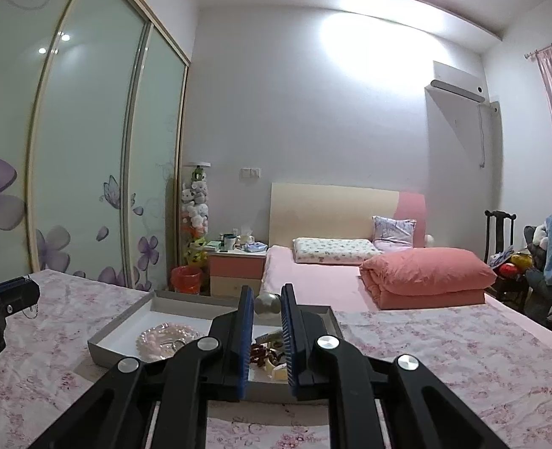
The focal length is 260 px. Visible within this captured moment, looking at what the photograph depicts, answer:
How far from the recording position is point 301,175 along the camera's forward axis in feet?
7.608

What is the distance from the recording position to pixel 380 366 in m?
0.066

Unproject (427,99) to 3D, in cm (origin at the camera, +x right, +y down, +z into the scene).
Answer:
(161.6, -132.7, 220.0)

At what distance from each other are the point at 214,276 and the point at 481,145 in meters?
3.194

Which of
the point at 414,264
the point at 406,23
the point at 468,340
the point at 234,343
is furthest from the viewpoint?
the point at 406,23

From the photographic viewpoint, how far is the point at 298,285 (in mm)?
1469

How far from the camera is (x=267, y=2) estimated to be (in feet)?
6.872

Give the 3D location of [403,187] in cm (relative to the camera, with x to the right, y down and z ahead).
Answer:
(122.5, -35.6, 229.6)

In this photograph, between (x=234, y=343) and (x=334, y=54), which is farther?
(x=334, y=54)

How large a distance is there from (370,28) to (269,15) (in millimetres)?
1109

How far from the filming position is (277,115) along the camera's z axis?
2.273 metres

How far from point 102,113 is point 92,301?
49.27 inches

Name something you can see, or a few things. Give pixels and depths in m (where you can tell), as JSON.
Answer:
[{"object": "bracelet", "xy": [166, 336]}, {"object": "tray", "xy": [115, 340], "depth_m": 0.303}, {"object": "round silver bead", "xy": [268, 304], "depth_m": 0.120}]

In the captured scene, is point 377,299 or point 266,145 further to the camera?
point 266,145

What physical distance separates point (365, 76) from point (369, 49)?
0.364 metres

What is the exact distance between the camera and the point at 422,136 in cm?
224.5

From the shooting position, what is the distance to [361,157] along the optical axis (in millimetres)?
2286

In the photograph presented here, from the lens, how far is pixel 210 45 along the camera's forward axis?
2.210 metres
